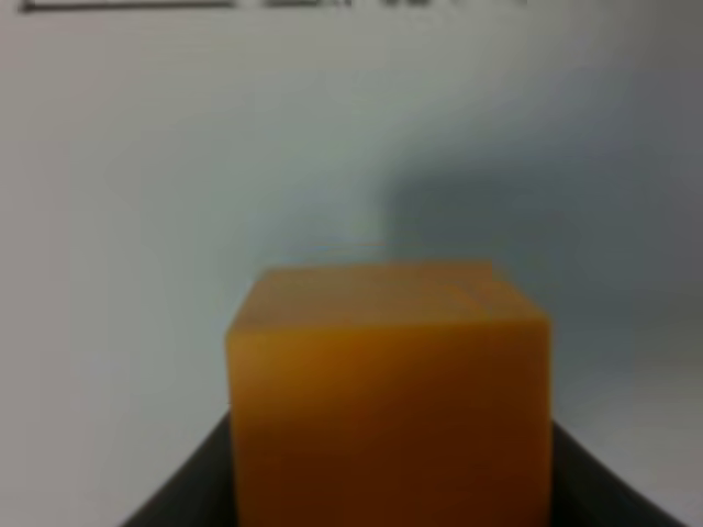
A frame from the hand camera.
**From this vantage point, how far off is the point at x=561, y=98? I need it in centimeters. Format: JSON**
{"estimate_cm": 19.4}

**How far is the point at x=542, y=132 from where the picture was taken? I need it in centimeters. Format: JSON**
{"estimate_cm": 19.6}

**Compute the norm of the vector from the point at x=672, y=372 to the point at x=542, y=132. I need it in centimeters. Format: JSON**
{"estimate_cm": 7.9}

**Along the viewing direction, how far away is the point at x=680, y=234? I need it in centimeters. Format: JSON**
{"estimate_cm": 19.0}

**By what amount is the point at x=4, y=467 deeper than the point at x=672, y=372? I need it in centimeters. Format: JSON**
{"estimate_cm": 3.5}

